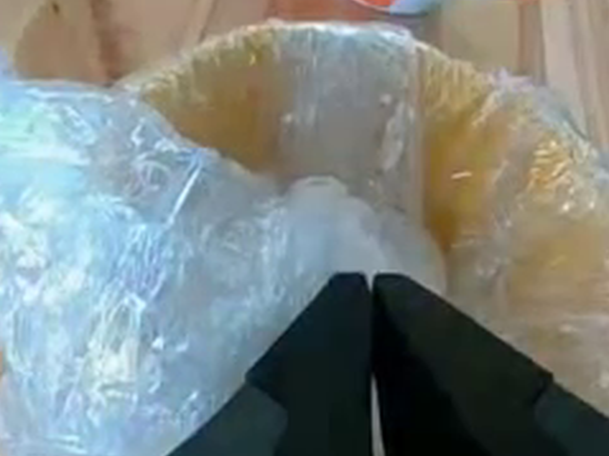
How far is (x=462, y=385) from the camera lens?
7.5 cm

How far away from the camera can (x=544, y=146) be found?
0.451ft

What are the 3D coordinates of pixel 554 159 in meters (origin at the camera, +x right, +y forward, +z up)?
(0.041, 0.137, 0.012)

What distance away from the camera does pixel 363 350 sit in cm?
8.3

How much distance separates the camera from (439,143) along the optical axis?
141mm

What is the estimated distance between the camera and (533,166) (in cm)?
13.8

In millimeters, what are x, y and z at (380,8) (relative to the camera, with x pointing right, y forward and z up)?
(31, 326, 88)

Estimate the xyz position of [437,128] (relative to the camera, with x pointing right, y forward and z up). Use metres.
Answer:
(0.023, 0.141, 0.017)

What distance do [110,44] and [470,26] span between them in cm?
15.1

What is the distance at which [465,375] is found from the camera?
76mm

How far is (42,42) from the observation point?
26.1 centimetres

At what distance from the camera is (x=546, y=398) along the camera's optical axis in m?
0.072

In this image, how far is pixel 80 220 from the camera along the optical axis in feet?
0.391
